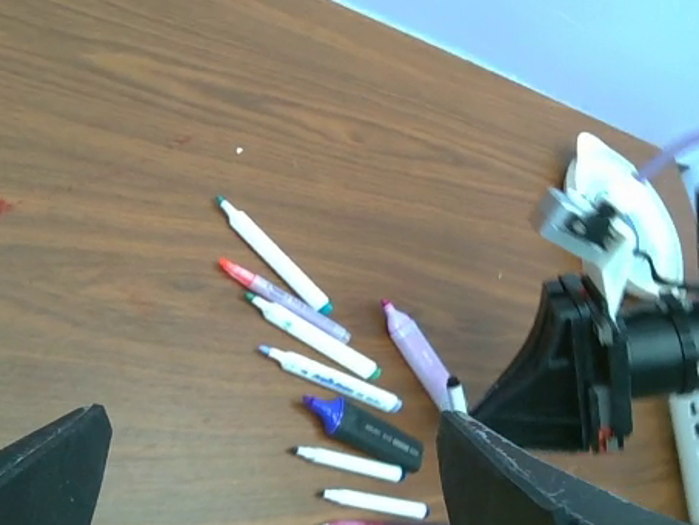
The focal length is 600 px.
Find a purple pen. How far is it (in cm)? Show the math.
Position in the image: (408, 339)
Endpoints: (383, 300), (448, 399)
Span in pixels = sqrt((448 - 383)^2 + (399 - 300)^2) = 118 px
Physical span: about 8.8 cm
Distance = focal length * physical span / span in pixels = 600 * 8.8 / 118 = 44.7 cm
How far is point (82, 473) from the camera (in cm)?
13.0
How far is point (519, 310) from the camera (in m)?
0.55
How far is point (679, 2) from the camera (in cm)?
62.1
